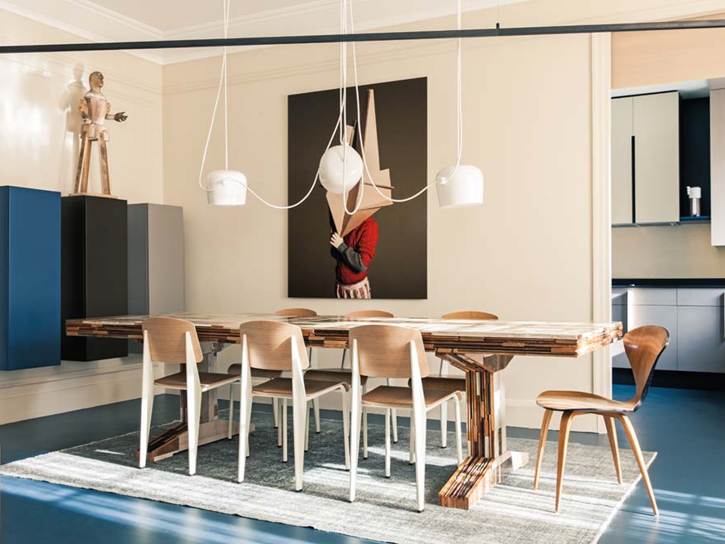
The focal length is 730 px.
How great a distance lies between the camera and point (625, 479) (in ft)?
12.5

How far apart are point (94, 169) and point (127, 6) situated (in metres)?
1.38

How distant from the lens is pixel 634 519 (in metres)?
3.17

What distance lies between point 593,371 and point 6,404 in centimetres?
434

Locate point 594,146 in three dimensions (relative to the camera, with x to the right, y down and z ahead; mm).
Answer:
(1621, -876, 5077)

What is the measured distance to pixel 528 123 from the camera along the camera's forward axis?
533cm

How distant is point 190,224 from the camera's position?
272 inches

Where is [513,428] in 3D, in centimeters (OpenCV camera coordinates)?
(111, 115, 534)

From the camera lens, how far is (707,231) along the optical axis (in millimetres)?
7195

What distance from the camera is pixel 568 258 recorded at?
5.19 meters

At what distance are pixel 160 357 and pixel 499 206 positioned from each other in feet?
8.86

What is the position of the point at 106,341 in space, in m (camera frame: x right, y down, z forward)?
(-2.06, 0.56, 5.92)

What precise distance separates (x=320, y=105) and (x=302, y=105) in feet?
0.59

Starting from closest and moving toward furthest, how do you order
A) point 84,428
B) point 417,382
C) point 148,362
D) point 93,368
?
1. point 417,382
2. point 148,362
3. point 84,428
4. point 93,368

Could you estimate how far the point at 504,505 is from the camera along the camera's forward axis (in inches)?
134

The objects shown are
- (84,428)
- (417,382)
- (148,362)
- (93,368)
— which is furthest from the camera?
(93,368)

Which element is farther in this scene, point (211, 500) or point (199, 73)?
point (199, 73)

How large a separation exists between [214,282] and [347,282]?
1417mm

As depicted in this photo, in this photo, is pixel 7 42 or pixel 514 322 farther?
pixel 7 42

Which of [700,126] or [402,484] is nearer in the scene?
[402,484]

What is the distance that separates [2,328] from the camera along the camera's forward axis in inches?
205

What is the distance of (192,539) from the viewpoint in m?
2.98

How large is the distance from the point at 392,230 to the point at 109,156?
2643 millimetres
